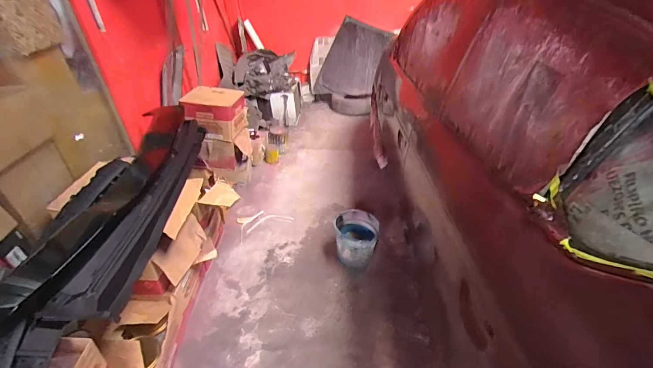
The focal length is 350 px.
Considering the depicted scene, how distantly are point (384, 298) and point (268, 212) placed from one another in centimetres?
89.4

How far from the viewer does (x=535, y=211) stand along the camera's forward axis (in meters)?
0.621

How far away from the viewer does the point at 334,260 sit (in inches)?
76.35

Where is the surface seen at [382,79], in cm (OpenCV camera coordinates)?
(33.5, -62.4, 208.1)

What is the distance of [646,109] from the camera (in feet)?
1.570

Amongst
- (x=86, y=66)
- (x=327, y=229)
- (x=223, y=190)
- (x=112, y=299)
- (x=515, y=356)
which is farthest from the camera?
(x=327, y=229)

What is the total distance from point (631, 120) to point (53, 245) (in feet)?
4.568

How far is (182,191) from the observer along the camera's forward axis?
1.414 meters

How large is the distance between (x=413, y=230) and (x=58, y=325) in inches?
47.96

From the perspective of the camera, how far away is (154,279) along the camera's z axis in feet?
4.518

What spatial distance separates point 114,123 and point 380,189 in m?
1.658

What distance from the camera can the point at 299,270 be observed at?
1.921 m

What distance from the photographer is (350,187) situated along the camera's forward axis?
2.494 m

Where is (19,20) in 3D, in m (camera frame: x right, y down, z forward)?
(-0.777, -0.414, 0.880)

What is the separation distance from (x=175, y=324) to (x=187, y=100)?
3.514ft

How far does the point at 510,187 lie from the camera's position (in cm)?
70.7

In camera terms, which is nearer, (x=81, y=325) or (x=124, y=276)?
(x=124, y=276)

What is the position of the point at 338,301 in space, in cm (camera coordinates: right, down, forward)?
(6.3, 59.0, 175.7)

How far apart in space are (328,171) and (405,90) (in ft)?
3.192

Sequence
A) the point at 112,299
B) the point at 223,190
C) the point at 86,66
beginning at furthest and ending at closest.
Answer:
the point at 223,190 → the point at 86,66 → the point at 112,299

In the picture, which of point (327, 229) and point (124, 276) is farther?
point (327, 229)

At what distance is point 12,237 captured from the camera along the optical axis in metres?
1.079

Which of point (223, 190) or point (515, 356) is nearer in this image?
point (515, 356)
